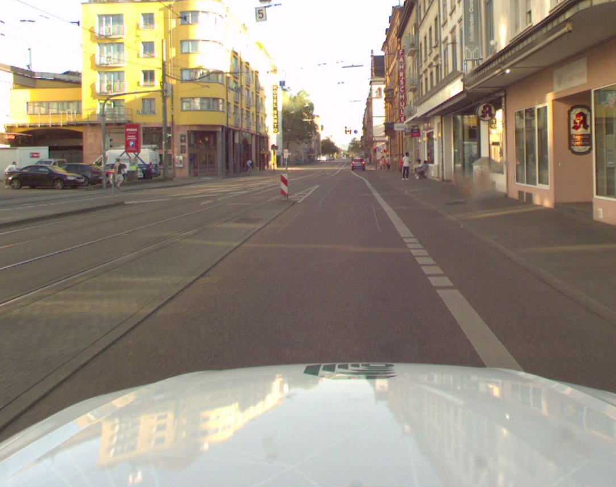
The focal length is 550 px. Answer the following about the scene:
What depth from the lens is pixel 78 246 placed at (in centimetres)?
1095

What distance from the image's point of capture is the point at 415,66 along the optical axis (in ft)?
135

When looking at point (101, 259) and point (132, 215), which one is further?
point (132, 215)

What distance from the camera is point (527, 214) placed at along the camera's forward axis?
41.4ft

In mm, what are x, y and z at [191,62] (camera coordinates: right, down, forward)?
(-10960, -17075, 51089)

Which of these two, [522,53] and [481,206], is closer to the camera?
[522,53]

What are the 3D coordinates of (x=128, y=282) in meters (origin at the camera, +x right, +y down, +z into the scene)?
(-2.16, 0.42, 7.06)

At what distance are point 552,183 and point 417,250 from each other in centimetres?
636

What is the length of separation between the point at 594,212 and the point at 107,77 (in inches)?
2008

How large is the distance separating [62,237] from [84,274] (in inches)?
182

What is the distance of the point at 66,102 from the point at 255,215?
4726 centimetres

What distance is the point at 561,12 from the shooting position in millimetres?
8214

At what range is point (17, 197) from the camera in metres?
26.9

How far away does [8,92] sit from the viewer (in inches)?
2140

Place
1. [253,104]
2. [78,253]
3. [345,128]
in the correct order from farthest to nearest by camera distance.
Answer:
[345,128] → [253,104] → [78,253]

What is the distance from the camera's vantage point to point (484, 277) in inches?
275

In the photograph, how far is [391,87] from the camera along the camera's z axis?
61577 millimetres

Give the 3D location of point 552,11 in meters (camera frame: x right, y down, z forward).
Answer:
(4.05, -3.75, 8.33)

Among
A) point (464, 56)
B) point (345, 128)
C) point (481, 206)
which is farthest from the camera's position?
point (345, 128)

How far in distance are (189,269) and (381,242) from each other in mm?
3618

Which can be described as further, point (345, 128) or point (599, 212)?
point (345, 128)

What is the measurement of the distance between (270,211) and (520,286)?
33.4 ft

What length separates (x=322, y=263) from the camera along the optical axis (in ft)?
26.4
